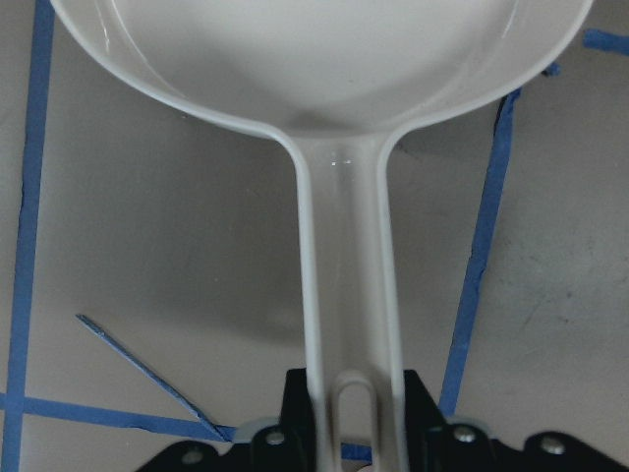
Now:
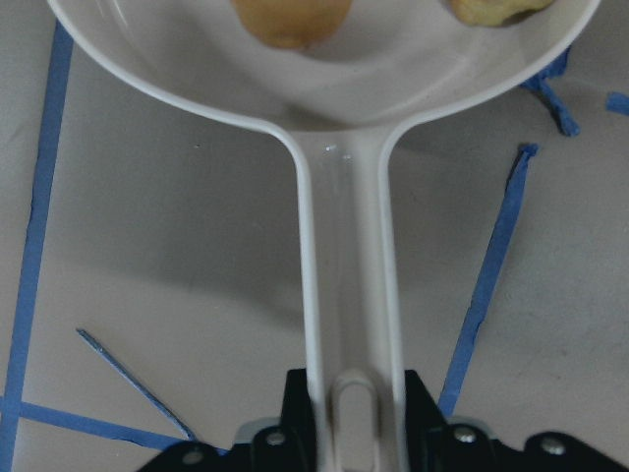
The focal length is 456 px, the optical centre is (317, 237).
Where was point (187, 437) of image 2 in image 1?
[197, 417]
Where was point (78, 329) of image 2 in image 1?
[77, 315]
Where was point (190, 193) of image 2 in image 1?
[181, 165]
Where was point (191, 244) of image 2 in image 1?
[186, 217]
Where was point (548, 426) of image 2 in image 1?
[562, 371]
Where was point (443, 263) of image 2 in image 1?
[440, 213]
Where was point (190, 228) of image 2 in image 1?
[183, 201]
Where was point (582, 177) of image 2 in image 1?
[567, 115]
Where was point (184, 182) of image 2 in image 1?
[174, 154]
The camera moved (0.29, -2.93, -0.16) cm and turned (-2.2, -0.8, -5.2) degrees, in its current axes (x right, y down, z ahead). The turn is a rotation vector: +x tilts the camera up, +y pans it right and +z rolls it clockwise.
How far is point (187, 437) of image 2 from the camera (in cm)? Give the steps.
Match in image 1: (197, 417)
Lens distortion: small
Corrected for the turn = (197, 417) rotated by (2.2, 0.8, 5.2) degrees = (191, 385)
Shift in y = 385 − 437 = -52 px
Pixels from centre = 385 − 237 = 148 px
Depth = (focal length × move down − pixels from centre × move ahead) / shift = (456 × (-2.93) − 148 × (-0.16)) / (-52) = (-1336.08 − (-23.68)) / (-52) = -1312.4 / (-52) = 25.2 cm
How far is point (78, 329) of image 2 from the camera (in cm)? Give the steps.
Match in image 1: (77, 315)
Lens distortion: small
Corrected for the turn = (77, 315) rotated by (2.2, 0.8, 5.2) degrees = (81, 275)
Shift in y = 275 − 329 = -54 px
Pixels from centre = 275 − 237 = 38 px
Depth = (focal length × move down − pixels from centre × move ahead) / shift = (456 × (-2.93) − 38 × (-0.16)) / (-54) = (-1336.08 − (-6.08)) / (-54) = -1330 / (-54) = 24.6 cm
